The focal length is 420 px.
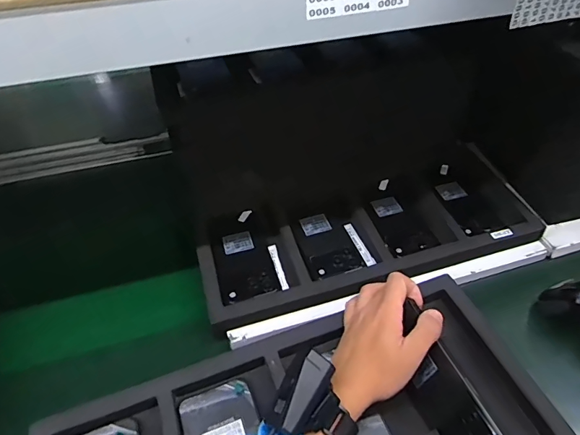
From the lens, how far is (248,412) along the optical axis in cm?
43.7

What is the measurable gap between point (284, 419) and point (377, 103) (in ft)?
1.789

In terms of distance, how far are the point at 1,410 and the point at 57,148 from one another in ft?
1.905

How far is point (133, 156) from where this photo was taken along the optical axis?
33.63 inches

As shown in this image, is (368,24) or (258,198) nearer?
(368,24)

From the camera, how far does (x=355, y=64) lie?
27.50 inches

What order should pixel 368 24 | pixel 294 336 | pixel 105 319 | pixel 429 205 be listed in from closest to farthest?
pixel 368 24
pixel 294 336
pixel 105 319
pixel 429 205

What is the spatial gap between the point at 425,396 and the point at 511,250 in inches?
11.23

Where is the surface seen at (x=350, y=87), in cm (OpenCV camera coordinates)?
(10.4, -22.2, 71.7)

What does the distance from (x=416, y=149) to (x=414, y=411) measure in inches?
17.55

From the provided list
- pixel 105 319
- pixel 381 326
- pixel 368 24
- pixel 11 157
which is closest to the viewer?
pixel 368 24

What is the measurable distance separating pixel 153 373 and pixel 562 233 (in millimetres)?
619

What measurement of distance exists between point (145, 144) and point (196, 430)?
2.045 feet

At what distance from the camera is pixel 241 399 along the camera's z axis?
17.52 inches

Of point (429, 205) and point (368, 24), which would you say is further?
point (429, 205)

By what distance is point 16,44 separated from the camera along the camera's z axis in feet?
1.092

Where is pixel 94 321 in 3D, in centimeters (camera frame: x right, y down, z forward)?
(-26.5, 14.2, 58.5)

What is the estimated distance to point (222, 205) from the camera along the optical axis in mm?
650

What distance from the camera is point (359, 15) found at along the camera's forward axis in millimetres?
371

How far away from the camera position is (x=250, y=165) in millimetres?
681

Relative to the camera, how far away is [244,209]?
2.176ft

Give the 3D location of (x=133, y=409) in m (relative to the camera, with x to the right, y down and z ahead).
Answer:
(-0.158, 0.194, 0.433)

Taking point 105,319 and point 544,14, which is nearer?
point 544,14
